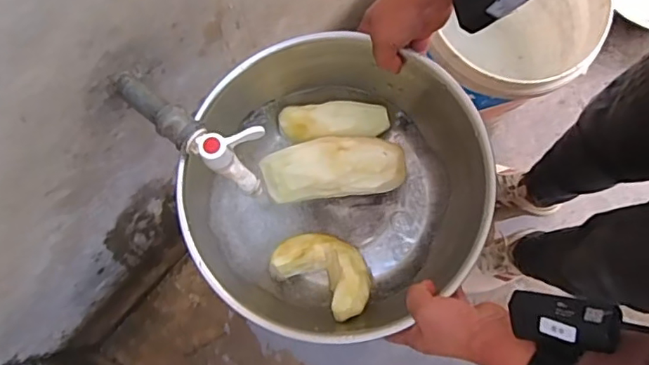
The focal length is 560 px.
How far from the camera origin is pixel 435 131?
63.0 cm

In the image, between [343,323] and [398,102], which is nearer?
[343,323]

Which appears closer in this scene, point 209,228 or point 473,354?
point 473,354

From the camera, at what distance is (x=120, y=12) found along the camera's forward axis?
0.475 meters

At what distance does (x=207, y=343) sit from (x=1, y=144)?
73.9cm

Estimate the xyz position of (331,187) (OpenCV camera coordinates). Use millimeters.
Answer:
(8, 6, 585)

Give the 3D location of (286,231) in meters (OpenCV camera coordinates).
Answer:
(-0.041, 0.053, 0.608)

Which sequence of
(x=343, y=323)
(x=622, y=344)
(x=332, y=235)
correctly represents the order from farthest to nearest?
1. (x=332, y=235)
2. (x=343, y=323)
3. (x=622, y=344)

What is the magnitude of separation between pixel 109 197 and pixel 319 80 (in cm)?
30.5

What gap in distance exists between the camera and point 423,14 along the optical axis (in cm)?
49.6

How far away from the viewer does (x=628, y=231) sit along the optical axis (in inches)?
25.76

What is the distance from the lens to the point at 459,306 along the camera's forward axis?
471mm

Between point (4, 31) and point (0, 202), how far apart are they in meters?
0.196

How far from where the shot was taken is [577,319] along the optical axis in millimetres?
378

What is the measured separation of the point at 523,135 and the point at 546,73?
19.3 centimetres

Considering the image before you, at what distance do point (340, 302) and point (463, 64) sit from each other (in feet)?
1.632

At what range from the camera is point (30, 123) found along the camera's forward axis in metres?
0.480

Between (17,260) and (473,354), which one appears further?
(17,260)

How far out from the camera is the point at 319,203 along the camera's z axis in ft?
2.022

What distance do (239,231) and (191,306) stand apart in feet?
1.843

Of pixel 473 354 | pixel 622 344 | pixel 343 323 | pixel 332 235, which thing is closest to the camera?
pixel 622 344

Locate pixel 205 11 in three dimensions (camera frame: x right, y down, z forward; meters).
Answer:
(-0.126, -0.180, 0.587)

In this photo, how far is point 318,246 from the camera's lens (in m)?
0.582
